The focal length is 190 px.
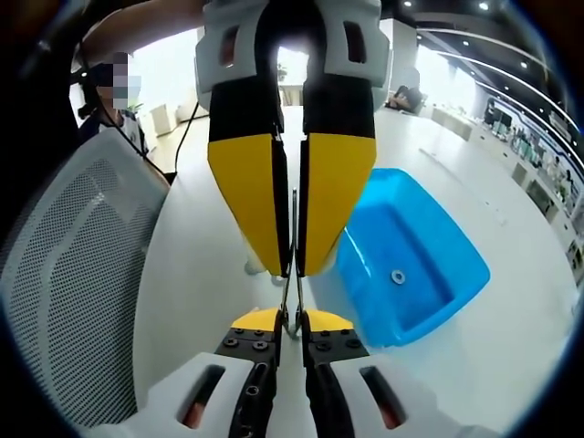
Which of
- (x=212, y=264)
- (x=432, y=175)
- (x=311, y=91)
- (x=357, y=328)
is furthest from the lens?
(x=432, y=175)

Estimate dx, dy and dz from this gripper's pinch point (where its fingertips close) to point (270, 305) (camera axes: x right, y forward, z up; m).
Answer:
(-0.024, 0.023, -0.006)

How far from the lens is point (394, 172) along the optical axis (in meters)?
0.205

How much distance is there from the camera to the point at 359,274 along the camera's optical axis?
0.131m

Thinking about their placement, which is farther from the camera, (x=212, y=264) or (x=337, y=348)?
(x=212, y=264)

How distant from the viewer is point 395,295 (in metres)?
0.146

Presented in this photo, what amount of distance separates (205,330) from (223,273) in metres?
0.058

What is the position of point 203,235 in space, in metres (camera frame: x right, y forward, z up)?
(-0.103, 0.201, -0.014)

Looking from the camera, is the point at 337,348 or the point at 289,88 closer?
the point at 337,348

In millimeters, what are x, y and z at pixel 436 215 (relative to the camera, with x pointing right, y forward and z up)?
(147, 160, 8)

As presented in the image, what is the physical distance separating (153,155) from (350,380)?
3299 millimetres

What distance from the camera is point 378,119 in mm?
581

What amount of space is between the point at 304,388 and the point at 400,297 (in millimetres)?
111

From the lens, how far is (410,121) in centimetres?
65.0

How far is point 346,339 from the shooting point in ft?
0.234

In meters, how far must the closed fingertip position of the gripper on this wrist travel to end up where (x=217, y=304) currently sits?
0.073

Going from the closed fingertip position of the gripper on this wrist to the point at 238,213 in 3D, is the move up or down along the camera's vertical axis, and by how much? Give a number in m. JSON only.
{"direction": "up", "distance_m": 0.065}

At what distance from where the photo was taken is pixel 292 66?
241.6cm

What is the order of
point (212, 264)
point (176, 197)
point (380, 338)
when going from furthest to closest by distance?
1. point (176, 197)
2. point (212, 264)
3. point (380, 338)

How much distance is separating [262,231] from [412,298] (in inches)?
6.21

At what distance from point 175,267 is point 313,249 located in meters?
0.173

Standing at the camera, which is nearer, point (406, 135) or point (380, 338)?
point (380, 338)

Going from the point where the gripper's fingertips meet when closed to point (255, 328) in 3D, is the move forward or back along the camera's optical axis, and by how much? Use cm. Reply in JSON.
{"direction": "back", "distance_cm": 4.6}

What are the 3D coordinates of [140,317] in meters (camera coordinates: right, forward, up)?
(-0.148, 0.125, -0.090)

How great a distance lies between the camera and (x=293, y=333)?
13.0 centimetres

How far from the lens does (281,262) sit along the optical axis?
0.064m

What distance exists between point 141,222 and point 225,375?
0.851ft
